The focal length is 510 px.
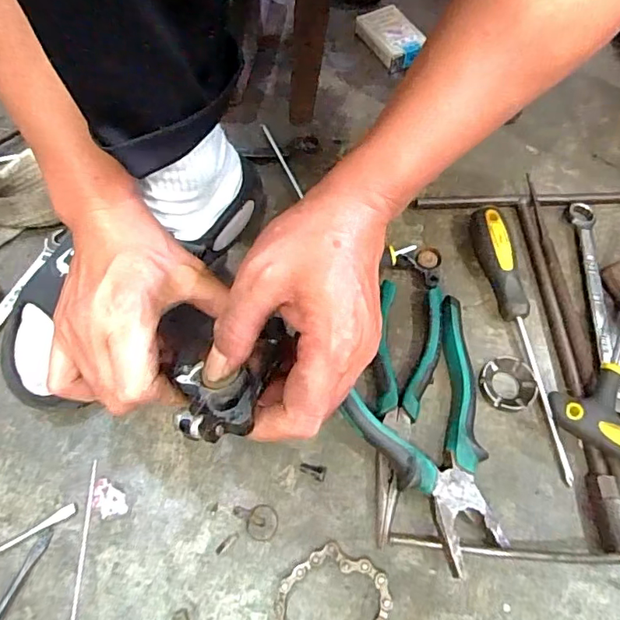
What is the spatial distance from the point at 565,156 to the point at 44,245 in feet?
1.711

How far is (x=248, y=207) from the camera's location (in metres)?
0.457

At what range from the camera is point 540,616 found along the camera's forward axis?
14.03 inches

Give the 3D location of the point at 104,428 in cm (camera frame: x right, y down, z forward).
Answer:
(-16.0, 9.0, 39.9)

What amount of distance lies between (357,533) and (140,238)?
9.79 inches

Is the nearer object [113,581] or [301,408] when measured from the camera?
[301,408]

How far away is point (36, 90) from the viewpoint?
0.922 feet

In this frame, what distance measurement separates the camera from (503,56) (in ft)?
0.817

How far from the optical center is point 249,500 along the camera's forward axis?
38.0 centimetres

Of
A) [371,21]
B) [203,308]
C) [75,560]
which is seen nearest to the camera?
[203,308]

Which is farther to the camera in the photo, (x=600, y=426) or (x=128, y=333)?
(x=600, y=426)

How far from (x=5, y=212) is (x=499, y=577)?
49.0 cm

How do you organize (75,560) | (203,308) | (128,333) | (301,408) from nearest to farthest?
1. (301,408)
2. (128,333)
3. (203,308)
4. (75,560)

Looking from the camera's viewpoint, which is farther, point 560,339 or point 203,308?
point 560,339

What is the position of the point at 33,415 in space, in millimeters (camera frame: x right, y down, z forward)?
(-218, 82, 401)

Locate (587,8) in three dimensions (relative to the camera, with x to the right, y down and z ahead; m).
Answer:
(0.133, -0.145, 0.234)

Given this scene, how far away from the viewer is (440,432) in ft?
1.321

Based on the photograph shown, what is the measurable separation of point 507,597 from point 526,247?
270 millimetres

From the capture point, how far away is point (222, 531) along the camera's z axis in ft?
1.220

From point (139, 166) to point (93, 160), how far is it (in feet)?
0.201

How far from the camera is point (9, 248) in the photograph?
1.526 feet

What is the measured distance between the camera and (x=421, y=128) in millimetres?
262

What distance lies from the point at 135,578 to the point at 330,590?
13.1 centimetres
